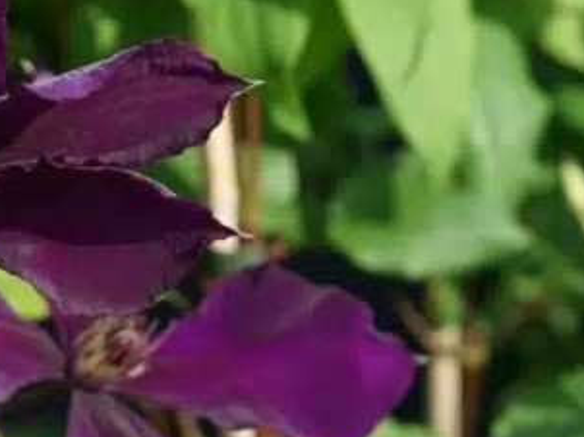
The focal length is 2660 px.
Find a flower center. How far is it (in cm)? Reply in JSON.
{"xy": [111, 350], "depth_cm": 56.6}
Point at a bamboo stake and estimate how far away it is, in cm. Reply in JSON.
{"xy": [219, 140], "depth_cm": 70.3}
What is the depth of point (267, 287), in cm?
57.3
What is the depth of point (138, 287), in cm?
48.2
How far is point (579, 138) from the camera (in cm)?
92.7
